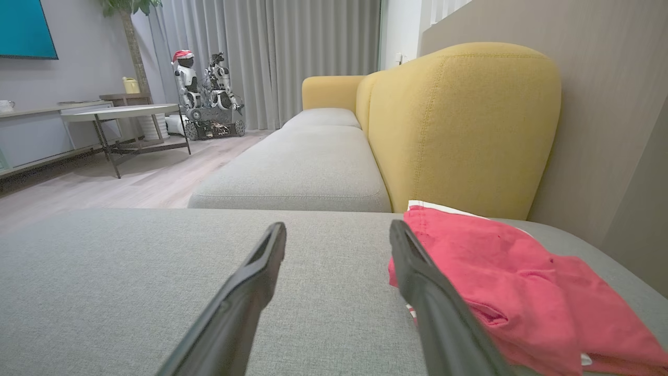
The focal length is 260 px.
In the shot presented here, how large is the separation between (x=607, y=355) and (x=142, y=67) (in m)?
3.995

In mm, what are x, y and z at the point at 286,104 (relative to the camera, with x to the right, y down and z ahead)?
(-680, -1474, 3629)

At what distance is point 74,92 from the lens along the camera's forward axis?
2.279 meters

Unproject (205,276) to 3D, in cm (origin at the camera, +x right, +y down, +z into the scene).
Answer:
(-15.8, 8.3, 31.3)

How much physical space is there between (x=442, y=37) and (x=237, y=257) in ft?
4.758

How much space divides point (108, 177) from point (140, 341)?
2.252 metres

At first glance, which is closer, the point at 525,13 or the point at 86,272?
the point at 86,272

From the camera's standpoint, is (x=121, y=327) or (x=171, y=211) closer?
(x=121, y=327)

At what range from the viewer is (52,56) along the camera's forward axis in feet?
6.598

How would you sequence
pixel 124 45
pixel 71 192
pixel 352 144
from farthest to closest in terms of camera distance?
1. pixel 124 45
2. pixel 71 192
3. pixel 352 144

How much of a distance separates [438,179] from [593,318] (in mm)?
389

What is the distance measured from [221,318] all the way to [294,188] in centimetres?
62.6

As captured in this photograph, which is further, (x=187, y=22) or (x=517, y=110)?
(x=187, y=22)

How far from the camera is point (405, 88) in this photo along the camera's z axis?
2.148 ft

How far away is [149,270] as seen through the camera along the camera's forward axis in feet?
1.067

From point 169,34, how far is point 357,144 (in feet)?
12.344

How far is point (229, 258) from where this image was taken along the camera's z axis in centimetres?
34.3

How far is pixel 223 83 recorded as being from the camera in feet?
10.350

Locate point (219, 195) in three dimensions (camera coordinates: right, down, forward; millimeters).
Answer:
(-303, -36, 681)

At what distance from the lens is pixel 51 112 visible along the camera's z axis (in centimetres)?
183.2

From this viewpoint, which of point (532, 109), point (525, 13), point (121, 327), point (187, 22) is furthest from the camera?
point (187, 22)

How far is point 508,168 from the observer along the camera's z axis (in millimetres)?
550

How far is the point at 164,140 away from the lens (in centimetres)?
301.7
